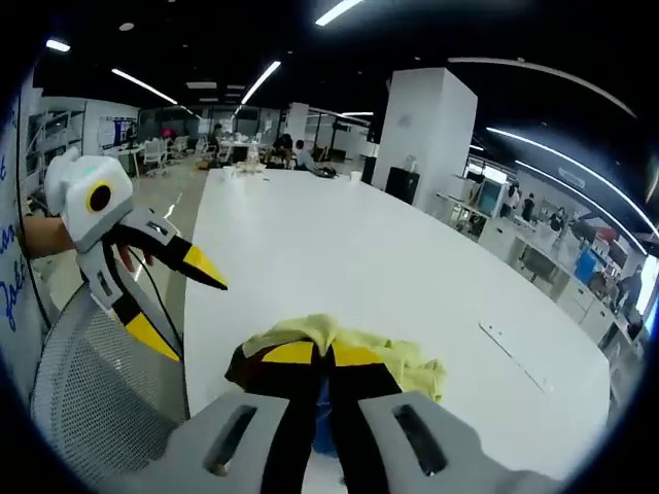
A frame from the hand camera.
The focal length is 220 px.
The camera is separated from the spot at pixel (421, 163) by 2.54 meters.
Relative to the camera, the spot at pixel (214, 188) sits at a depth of 0.97 meters.
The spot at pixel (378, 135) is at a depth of 3.20 meters.
